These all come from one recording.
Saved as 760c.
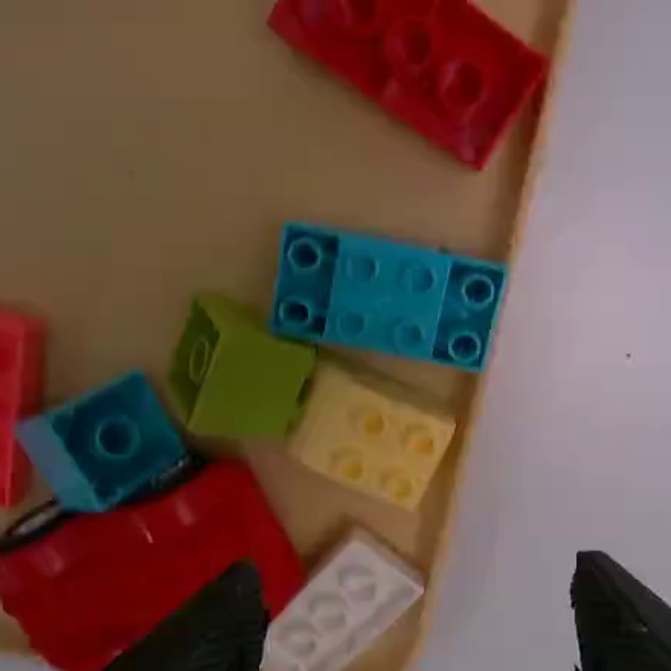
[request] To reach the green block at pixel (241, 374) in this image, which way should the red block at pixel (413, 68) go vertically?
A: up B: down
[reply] B
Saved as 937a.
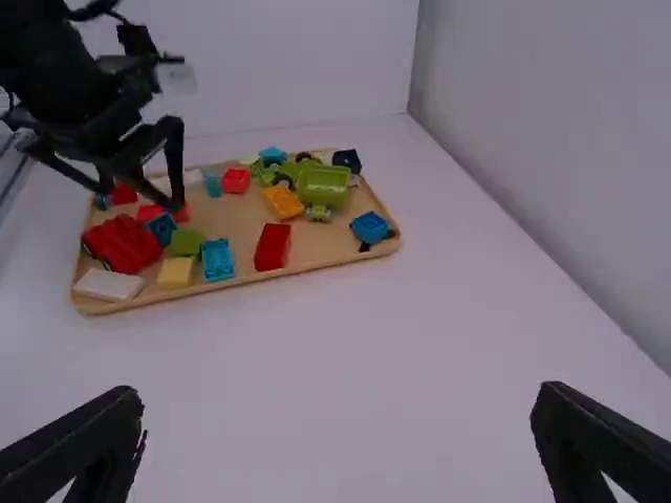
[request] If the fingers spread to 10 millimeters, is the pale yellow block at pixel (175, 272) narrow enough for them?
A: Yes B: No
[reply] B
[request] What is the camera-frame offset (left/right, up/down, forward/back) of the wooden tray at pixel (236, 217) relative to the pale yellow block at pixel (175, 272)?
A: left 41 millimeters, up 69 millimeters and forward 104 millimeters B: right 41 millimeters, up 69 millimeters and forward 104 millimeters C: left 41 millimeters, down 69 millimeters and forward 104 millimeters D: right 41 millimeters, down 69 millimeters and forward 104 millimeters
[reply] B
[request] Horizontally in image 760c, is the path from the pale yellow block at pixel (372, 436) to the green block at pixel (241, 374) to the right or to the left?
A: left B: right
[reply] A
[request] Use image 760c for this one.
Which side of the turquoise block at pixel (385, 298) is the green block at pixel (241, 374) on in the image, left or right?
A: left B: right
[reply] A
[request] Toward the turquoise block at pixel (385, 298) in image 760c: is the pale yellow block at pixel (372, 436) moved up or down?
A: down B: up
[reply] B
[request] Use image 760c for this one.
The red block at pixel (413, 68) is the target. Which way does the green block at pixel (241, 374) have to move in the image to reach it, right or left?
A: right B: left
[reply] A
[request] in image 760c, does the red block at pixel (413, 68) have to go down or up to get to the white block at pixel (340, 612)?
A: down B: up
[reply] A
